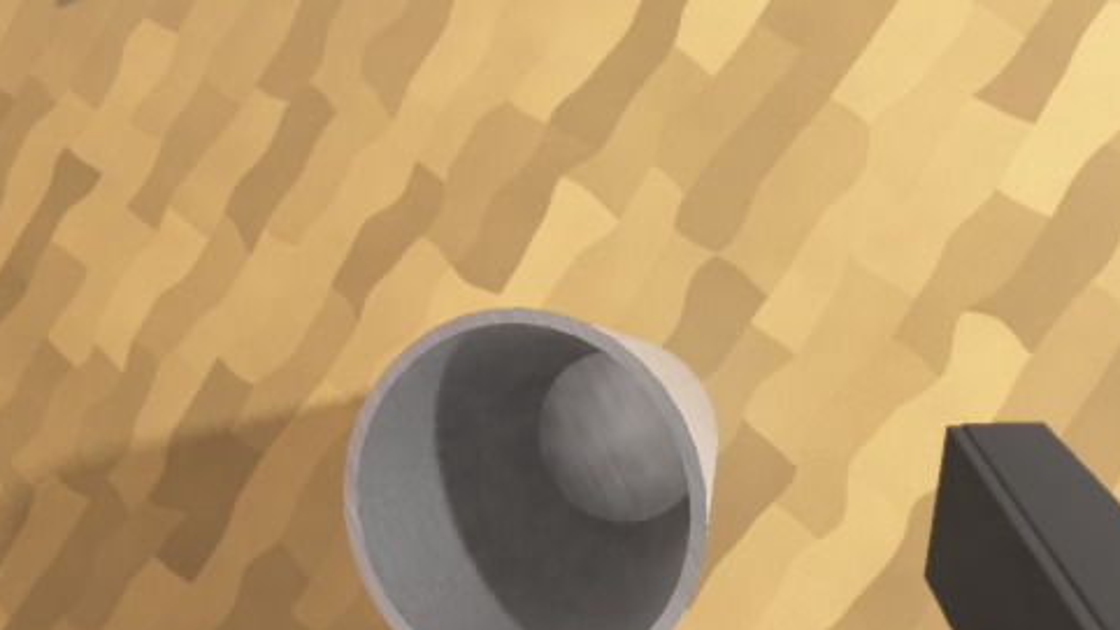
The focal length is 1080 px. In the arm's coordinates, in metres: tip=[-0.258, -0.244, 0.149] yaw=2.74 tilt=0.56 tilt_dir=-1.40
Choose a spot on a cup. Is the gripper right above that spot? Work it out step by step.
Cup: pixel (530, 500)
Going straight down, the gripper lands at: (664, 380)
Gap right in the picture ~ -0.039 m
Gap up in the picture ~ -0.033 m
Picture right, in the arm's axes = (cos(yaw), sin(yaw)) = (cos(2.74), sin(2.74)) = (-0.920, 0.391)
Picture up, in the arm's axes = (-sin(yaw), cos(yaw)) = (-0.391, -0.920)
Move = gap right * picture right + gap up * picture up = -0.039 * (-0.920, 0.391) + (-0.033) * (-0.391, -0.920) = (0.049, 0.015) m
Goal = tip + move = (-0.258, -0.244) + (0.049, 0.015) = (-0.209, -0.229) m
Distance to move = sqrt(0.049**2 + 0.015**2) = 0.051 m
Lined up (within 0.02 m)? 0.051 >= 0.02, so no
